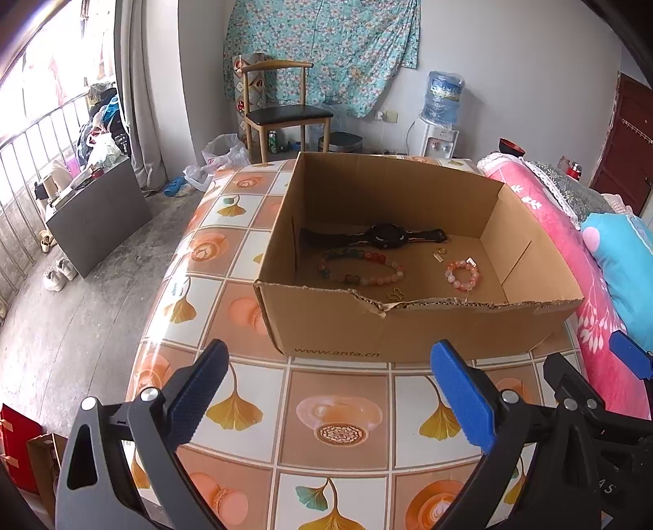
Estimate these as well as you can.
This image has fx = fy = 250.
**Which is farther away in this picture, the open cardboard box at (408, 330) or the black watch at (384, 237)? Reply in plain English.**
The black watch.

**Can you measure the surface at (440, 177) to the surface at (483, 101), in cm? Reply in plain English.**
approx 184.5 cm

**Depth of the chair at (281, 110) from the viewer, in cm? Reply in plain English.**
It's 113.5 cm away.

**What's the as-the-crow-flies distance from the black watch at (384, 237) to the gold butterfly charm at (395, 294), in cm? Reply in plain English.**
About 8.7 cm, straight-line.

